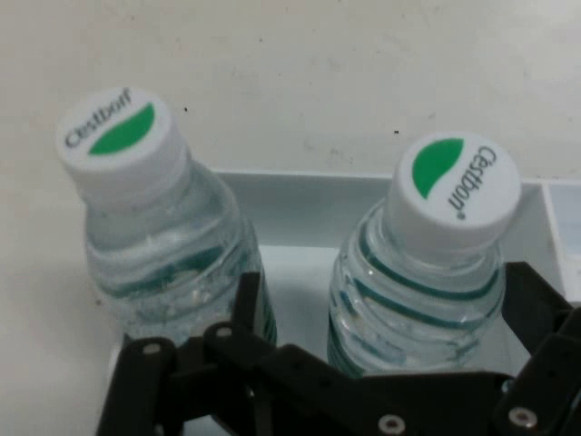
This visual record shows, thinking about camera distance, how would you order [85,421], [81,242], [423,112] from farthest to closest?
1. [423,112]
2. [81,242]
3. [85,421]

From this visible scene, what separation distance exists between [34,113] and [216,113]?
12.6cm

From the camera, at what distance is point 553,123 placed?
375 millimetres

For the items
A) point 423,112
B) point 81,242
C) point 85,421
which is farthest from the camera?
point 423,112

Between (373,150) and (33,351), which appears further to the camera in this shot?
(373,150)

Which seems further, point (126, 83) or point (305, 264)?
point (126, 83)

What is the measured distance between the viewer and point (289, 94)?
1.291ft

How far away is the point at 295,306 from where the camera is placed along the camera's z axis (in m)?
0.29

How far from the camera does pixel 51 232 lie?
33.0cm

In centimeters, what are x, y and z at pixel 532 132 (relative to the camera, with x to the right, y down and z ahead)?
(16.1, -5.7, 37.1)

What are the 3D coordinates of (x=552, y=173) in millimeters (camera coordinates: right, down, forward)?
(165, -28, 351)

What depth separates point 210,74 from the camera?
40.5 cm

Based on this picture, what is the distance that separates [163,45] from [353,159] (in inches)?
6.98

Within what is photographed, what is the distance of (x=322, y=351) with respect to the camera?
281 mm

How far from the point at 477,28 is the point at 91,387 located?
0.37 meters

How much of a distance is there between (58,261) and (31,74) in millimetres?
166

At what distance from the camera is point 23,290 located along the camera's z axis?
31.0cm

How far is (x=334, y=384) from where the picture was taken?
0.10m

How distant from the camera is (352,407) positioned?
0.10 meters

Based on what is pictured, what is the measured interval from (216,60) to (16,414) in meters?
0.27

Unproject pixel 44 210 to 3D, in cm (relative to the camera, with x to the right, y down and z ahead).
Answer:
(-15.1, -0.4, 33.9)

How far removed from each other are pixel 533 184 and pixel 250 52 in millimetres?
242
